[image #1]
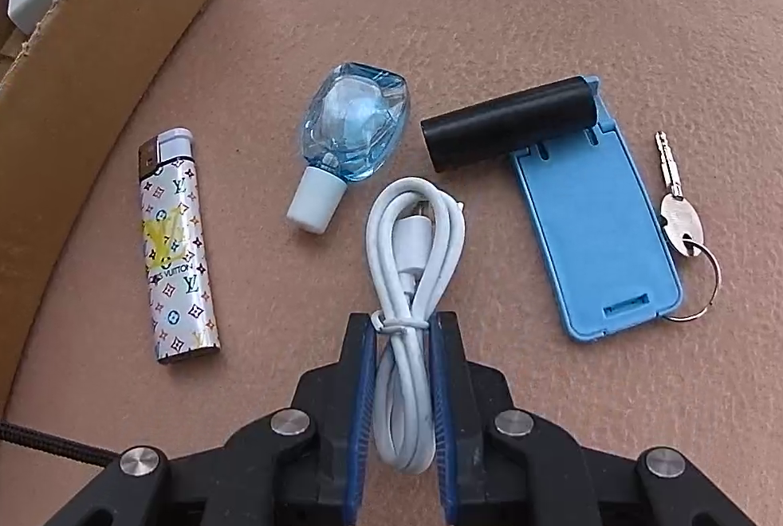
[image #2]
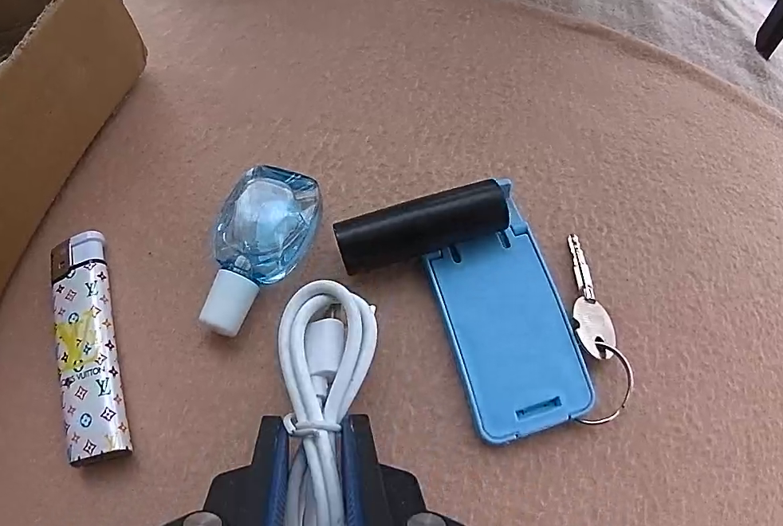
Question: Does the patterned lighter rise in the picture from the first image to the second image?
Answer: no

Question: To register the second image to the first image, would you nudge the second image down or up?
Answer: up

